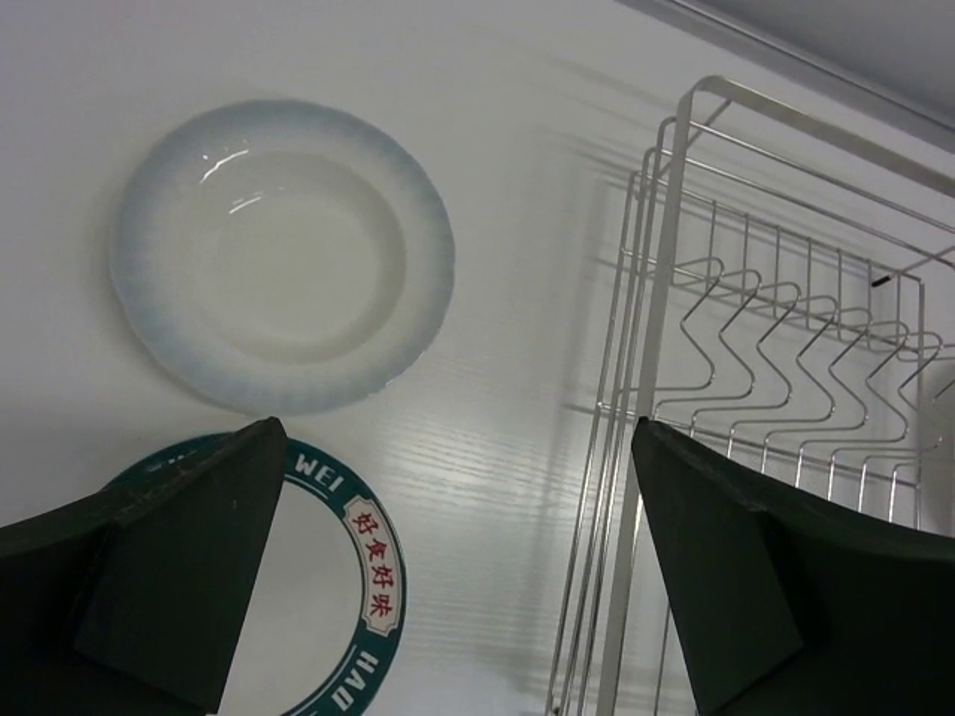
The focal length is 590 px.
Query: Would shoving the blue lettered-rim plate at [317, 649] leftward bring it closer to the middle of the picture?
Result: no
Query: Which side of the photo is the dish rack at [778, 327] on, left or right?
Result: right
